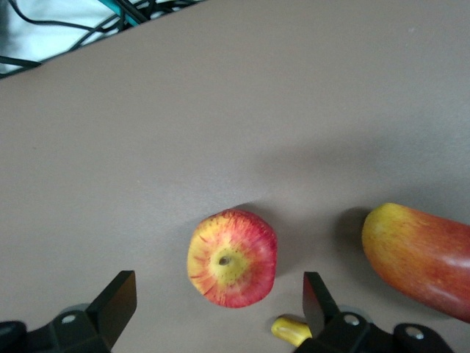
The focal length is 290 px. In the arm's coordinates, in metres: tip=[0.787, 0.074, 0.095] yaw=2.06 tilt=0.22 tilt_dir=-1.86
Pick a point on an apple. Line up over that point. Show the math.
Apple: at (233, 258)
Where the gripper would land: (230, 272)
Offset right in the image ≈ 0.003 m
Offset up in the image ≈ 0.010 m
Image right, in the arm's axes = (cos(yaw), sin(yaw)) = (cos(2.06), sin(2.06)) = (-0.470, 0.883)
Image up, in the arm's axes = (-sin(yaw), cos(yaw)) = (-0.883, -0.470)
Move = offset right * image right + offset up * image up = 0.003 * (-0.470, 0.883) + 0.010 * (-0.883, -0.470) = (-0.010, -0.002) m
Goal = tip + move = (0.787, 0.074) + (-0.010, -0.002) = (0.777, 0.072) m
Distance to move = sqrt((-0.010)^2 + (-0.002)^2) = 0.010 m
Lined up to begin with (within 0.02 m)? 0.010 < 0.02, so yes
